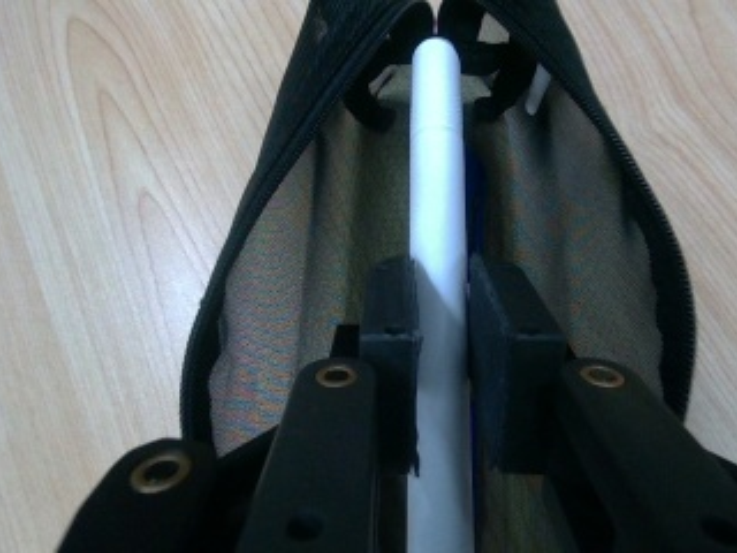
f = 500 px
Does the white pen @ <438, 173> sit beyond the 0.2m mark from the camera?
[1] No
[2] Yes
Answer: [1]
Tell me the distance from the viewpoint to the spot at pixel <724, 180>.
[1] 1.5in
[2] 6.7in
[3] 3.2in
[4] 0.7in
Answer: [2]
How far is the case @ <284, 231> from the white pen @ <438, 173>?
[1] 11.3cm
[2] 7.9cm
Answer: [2]
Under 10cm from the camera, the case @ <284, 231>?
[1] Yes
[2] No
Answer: [2]
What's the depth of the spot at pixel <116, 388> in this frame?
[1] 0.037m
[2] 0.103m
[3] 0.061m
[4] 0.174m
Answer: [4]
